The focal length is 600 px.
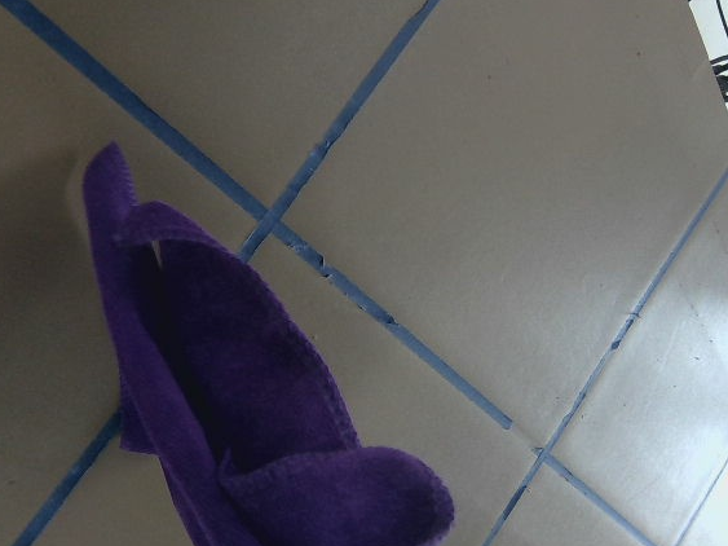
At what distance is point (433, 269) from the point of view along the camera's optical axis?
0.461 meters

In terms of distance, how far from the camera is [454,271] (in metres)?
0.473

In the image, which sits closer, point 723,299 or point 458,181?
point 458,181

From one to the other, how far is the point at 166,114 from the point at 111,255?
0.092 meters

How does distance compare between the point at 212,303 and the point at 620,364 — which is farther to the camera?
the point at 620,364

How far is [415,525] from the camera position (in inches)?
6.66

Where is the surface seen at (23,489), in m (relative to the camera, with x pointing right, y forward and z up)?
(-0.190, 0.330, -0.121)

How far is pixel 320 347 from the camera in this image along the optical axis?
0.418m

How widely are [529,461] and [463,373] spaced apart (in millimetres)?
153

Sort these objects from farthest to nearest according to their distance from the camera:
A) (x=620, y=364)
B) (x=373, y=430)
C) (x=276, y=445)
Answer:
(x=620, y=364)
(x=373, y=430)
(x=276, y=445)

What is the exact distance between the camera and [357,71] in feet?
1.257

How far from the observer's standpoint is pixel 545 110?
0.485 metres

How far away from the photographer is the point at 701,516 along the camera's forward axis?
0.868 meters

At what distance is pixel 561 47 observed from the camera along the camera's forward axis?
1.566 feet

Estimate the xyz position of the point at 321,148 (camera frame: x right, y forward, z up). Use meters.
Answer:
(-0.027, 0.383, 0.079)

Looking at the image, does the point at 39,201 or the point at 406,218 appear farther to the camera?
the point at 406,218

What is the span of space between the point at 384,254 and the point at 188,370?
21.3 cm

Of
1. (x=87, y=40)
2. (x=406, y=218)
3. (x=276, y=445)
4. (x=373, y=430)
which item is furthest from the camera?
(x=373, y=430)

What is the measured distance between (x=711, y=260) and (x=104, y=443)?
662mm

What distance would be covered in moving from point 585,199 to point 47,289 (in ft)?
1.426

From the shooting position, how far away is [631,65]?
530mm

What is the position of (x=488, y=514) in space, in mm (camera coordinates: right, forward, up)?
(119, 575, -232)

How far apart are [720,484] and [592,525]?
315 mm
